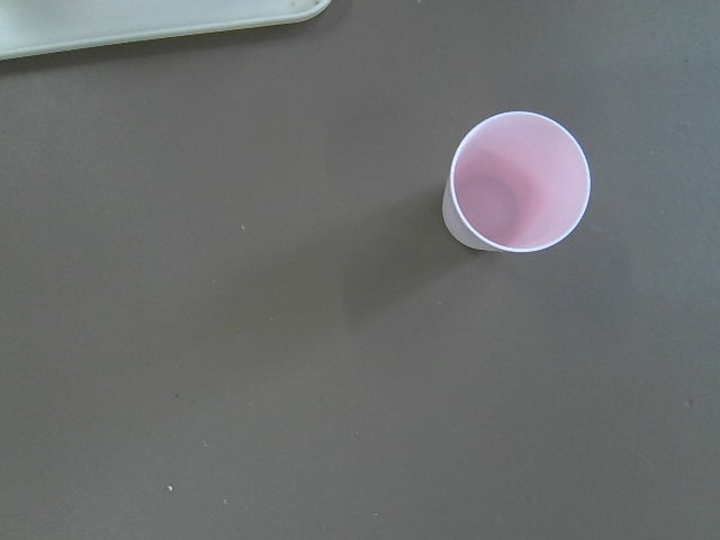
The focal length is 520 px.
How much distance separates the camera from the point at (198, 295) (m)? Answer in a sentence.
The range from the camera to the point at (198, 295) is 0.355 meters.
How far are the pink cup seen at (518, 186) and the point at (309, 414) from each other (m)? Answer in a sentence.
The distance separating the pink cup seen at (518, 186) and the point at (309, 414) is roughly 0.209 meters.
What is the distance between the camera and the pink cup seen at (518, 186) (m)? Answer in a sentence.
From where the picture was taken, the pink cup seen at (518, 186) is about 0.356 meters away.
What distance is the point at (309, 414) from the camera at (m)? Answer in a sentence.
The point at (309, 414) is at a depth of 0.352 meters.
